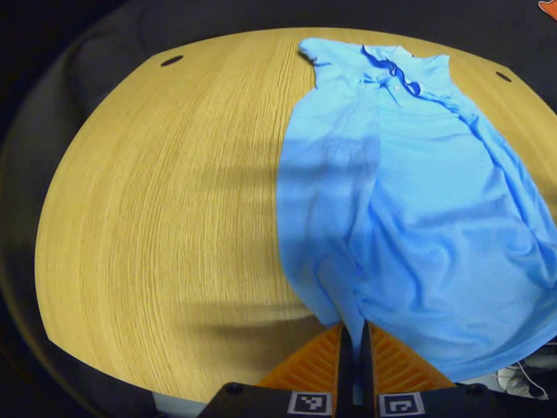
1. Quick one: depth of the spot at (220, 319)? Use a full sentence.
The image puts the spot at (220, 319) at a depth of 165 millimetres.
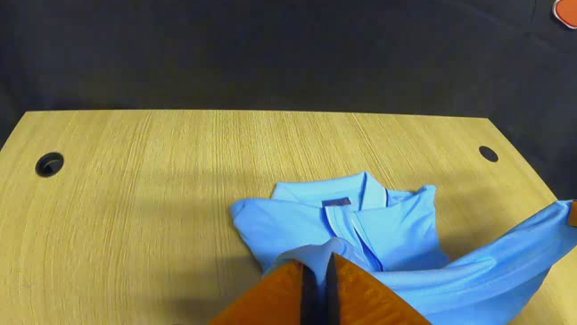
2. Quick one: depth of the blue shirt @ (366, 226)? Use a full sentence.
The image puts the blue shirt @ (366, 226) at a depth of 352 millimetres.
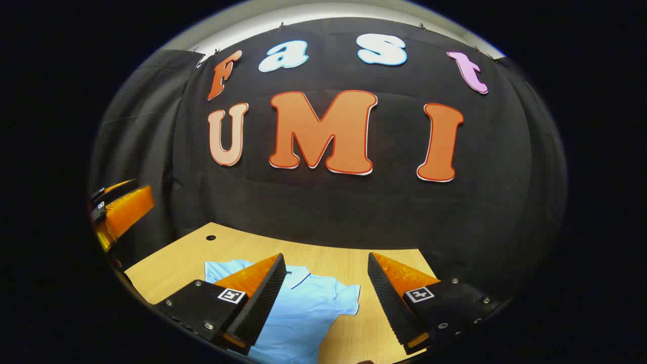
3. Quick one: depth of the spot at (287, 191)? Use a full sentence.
The image puts the spot at (287, 191) at a depth of 578 millimetres.
